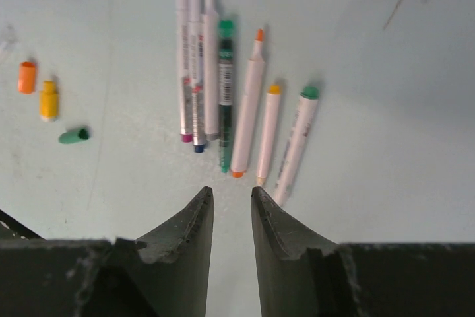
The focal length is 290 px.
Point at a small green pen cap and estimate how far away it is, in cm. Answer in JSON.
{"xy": [75, 135], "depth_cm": 27.8}
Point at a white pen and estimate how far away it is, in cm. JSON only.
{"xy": [274, 94], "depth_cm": 20.1}
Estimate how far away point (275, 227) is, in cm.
8.9
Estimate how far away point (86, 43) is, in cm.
24.8
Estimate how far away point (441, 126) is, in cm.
17.9
